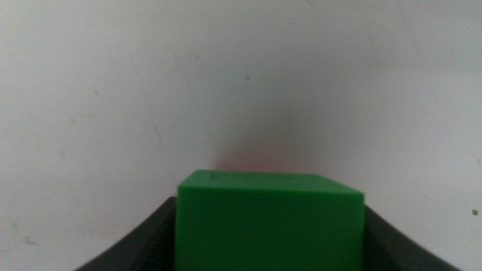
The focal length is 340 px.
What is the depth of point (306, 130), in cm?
18.2
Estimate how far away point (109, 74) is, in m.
0.175
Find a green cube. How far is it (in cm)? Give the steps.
Pixel: (263, 221)
Endpoints: (176, 220), (364, 220)
Apparent size = 364 - 176 = 188 px
Actual size ≈ 5.3 cm
Distance = focal length × actual size / apparent size = 340 × 5.3 / 188 = 9.6 cm
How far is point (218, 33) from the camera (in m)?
0.181
